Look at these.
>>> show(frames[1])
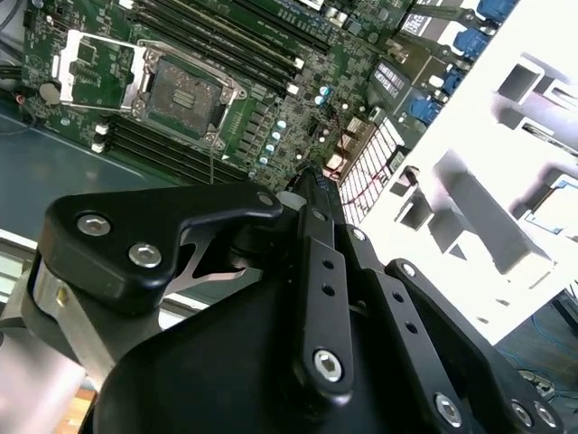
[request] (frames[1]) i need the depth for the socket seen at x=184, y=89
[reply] 32.6 cm
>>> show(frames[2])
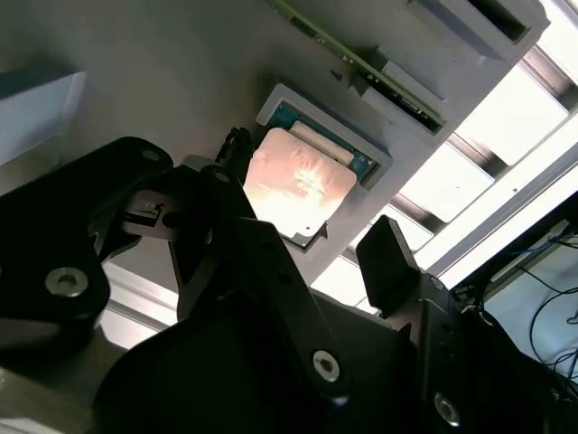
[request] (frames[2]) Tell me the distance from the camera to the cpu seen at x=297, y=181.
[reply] 15.0 cm
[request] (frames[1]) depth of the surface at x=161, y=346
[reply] 6.3 cm
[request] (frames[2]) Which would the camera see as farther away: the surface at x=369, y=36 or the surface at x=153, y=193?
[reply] The surface at x=369, y=36
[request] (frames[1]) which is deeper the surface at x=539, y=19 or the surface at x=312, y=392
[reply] The surface at x=539, y=19
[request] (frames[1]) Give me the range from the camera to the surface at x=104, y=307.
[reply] 7.3 cm
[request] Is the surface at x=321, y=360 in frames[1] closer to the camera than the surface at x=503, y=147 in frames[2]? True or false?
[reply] True
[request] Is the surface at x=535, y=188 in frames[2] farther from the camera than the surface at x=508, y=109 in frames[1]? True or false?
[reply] False
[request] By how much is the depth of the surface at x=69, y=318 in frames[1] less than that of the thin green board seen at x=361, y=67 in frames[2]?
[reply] 4.8 cm
